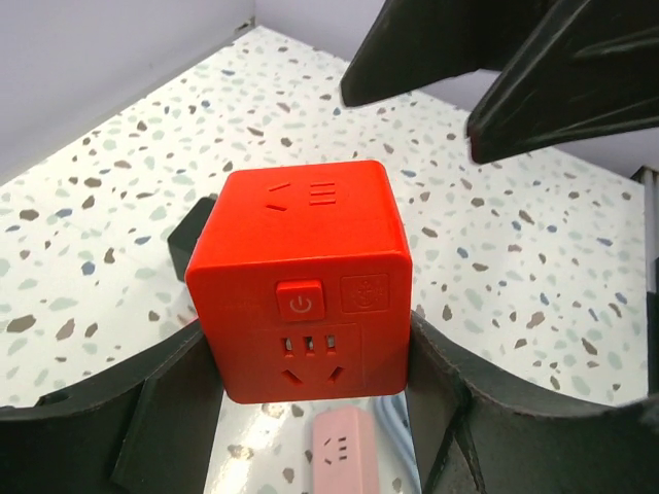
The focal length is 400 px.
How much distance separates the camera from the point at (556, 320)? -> Around 17.4 inches
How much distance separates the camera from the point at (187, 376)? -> Around 4.0 inches
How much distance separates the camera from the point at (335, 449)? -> Around 11.8 inches
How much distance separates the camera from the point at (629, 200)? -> Around 23.3 inches
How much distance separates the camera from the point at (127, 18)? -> Around 20.5 inches
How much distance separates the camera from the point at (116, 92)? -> Around 21.8 inches
